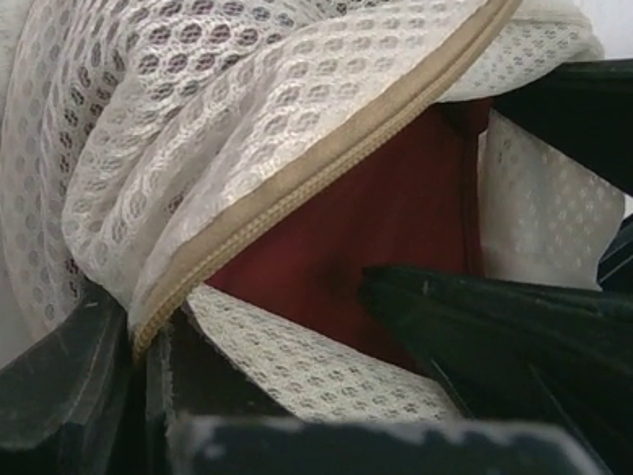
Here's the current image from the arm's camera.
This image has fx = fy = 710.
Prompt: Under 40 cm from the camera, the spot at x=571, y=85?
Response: Yes

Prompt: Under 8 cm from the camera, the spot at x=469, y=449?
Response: Yes

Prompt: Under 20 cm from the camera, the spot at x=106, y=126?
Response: Yes

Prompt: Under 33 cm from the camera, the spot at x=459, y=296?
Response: Yes

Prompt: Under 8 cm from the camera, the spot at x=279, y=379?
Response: No

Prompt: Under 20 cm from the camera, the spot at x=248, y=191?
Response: Yes

